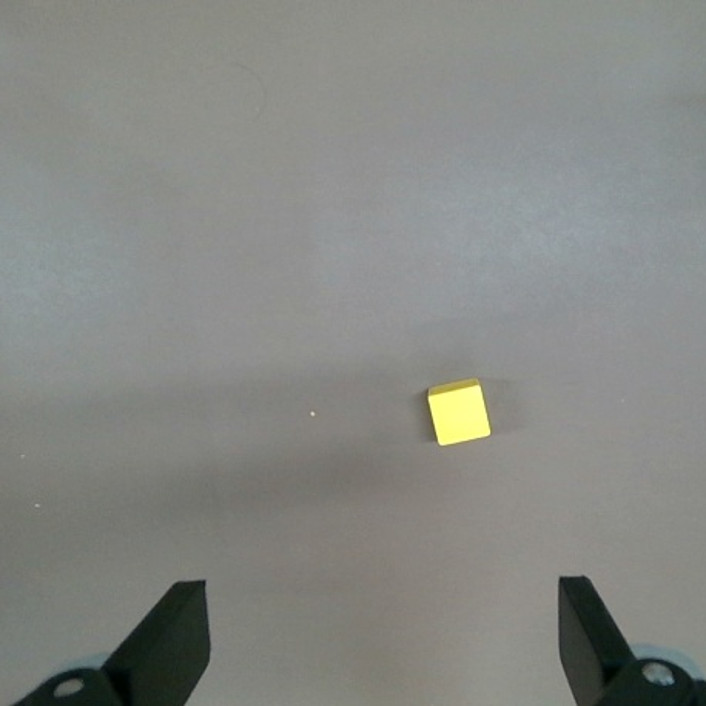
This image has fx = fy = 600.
How wide does the block measure in cm?
4.9
Can you tell how far the block is from the camera in cm?
55.8
